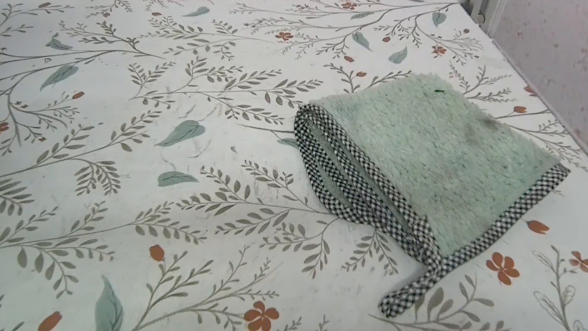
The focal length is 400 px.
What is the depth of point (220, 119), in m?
0.279
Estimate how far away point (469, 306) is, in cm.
19.6
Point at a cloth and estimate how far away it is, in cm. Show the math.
Pixel: (417, 166)
Edge pixels: (361, 92), (482, 251)
Apparent size = √((482 − 361)² + (251 − 92)²) = 200 px
Real size ≈ 12.6 cm
Depth = focal length × real size / apparent size = 400 × 12.6 / 200 = 25.2 cm
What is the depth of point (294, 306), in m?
0.190
